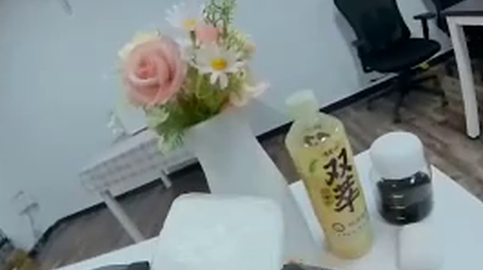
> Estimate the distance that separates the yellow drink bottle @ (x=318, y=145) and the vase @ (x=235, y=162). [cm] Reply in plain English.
distance from the yellow drink bottle @ (x=318, y=145) to the vase @ (x=235, y=162) is roughly 8.1 centimeters
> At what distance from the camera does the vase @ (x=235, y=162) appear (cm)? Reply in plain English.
The z-distance from the camera to the vase @ (x=235, y=162) is 26.5 centimeters.
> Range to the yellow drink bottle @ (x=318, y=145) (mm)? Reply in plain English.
Seen from the camera, the yellow drink bottle @ (x=318, y=145) lies at a depth of 249 millimeters.
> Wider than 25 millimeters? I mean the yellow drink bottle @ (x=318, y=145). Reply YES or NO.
YES.
